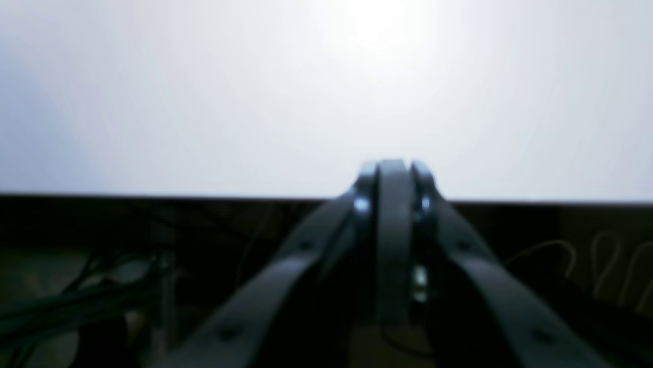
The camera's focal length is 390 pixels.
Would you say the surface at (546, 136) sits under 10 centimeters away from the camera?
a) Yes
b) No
b) No
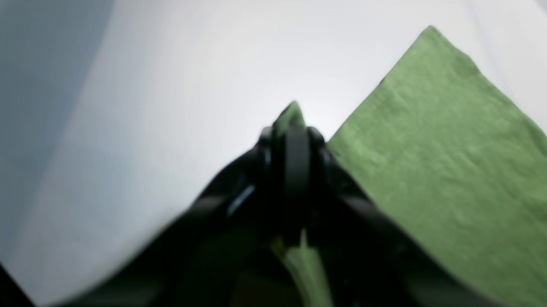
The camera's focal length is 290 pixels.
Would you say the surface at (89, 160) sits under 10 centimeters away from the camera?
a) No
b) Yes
a) No
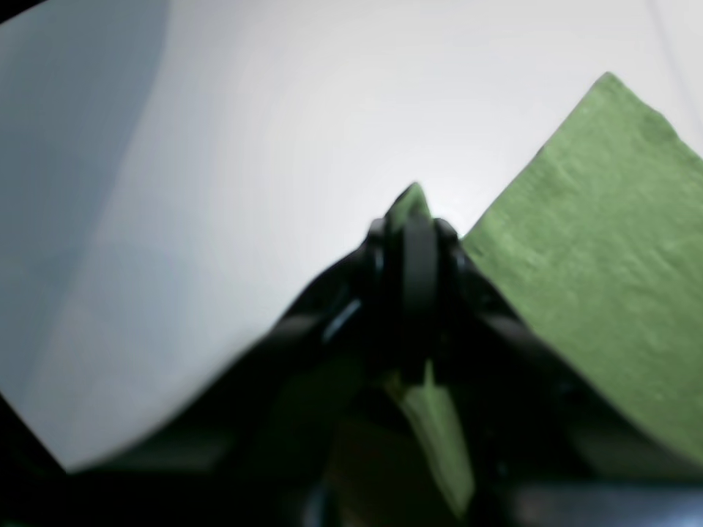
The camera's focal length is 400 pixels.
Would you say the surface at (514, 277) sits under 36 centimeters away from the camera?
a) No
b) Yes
b) Yes
